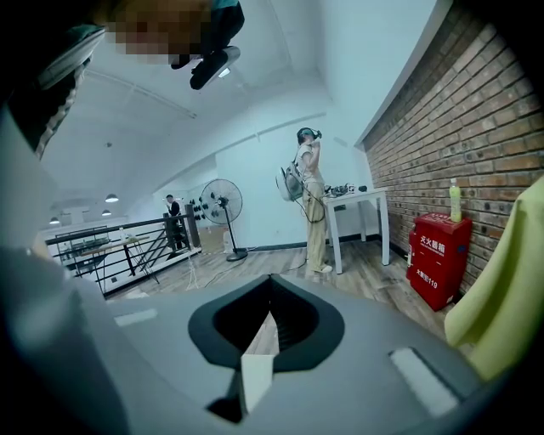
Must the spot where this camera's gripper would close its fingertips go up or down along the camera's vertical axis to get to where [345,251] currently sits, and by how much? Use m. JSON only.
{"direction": "down", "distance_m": 0.478}

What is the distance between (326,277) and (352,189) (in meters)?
0.897

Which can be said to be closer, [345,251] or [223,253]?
[345,251]

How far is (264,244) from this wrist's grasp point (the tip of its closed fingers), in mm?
2279

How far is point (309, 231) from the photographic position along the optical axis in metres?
1.284

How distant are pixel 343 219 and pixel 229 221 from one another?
192.4 cm

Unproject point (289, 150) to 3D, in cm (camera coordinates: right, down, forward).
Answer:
(27.0, -101.1, 199.6)

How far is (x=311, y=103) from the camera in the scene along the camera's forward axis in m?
1.741

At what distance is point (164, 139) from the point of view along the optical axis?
9.532ft

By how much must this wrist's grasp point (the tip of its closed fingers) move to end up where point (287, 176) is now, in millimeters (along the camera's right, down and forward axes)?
(159, -425, 1196)

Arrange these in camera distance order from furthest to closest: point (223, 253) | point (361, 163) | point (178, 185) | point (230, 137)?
point (178, 185), point (223, 253), point (230, 137), point (361, 163)

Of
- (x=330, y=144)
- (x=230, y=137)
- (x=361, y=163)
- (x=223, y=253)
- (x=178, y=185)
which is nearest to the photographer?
(x=361, y=163)

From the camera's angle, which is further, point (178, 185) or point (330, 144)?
point (178, 185)

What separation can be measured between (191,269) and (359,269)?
8.146 ft

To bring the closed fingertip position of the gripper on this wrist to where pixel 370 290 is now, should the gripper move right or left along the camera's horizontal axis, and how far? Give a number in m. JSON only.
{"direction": "right", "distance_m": 0.776}

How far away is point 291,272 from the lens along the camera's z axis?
141.7cm

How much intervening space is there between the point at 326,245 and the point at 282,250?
744 mm

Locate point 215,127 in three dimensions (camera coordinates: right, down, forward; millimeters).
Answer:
(-1234, -1830, 2340)

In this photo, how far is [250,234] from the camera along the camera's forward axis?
2.383m

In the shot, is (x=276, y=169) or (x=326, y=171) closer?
(x=326, y=171)

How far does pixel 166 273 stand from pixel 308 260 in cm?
244.4

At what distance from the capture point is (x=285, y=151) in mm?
2018

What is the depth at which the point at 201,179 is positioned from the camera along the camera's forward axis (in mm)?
4741

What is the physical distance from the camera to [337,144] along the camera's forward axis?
5.703 feet

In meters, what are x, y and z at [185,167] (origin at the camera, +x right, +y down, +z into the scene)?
(-2.143, -1.091, 2.724)

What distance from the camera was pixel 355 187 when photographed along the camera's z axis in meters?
1.104

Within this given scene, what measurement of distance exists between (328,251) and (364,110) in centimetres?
178.9
